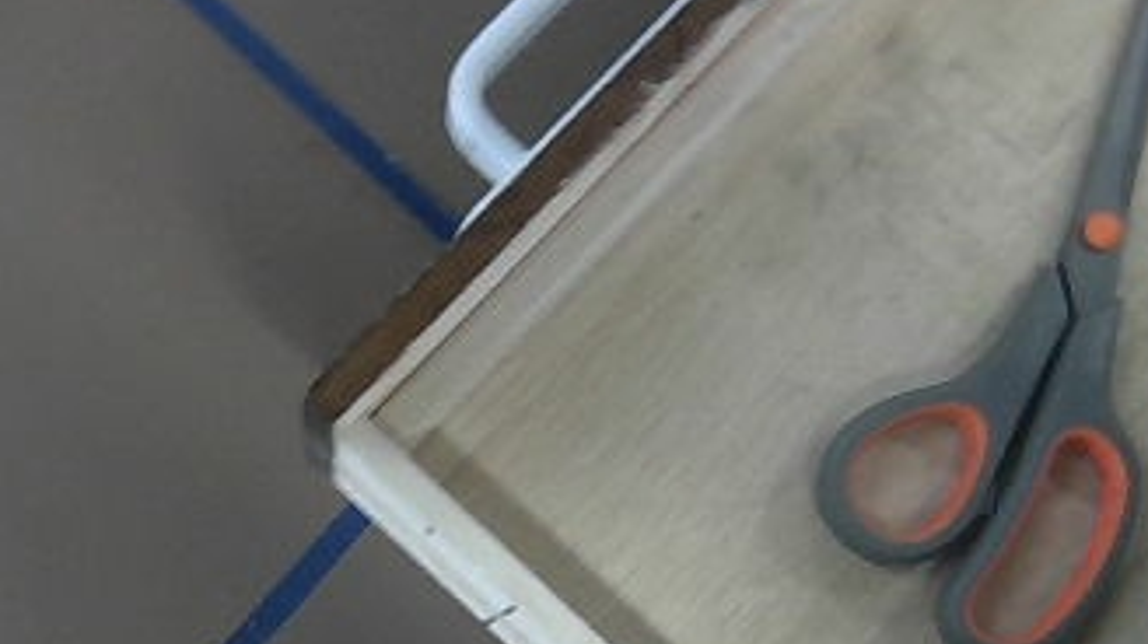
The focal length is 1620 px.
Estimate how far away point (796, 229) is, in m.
0.449
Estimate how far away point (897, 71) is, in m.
0.454
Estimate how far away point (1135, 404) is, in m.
0.454
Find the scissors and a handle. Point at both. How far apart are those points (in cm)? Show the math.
Scissors: at (1002, 467), depth ~ 44.6 cm
Handle: at (1027, 589), depth ~ 44.2 cm
Gap across the image ~ 3.4 cm
Depth gap = 44.6 - 44.2 = 0.4 cm
Distance = sqrt(gap across the image**2 + depth gap**2) = sqrt(3.4**2 + 0.4**2) = 3.4 cm
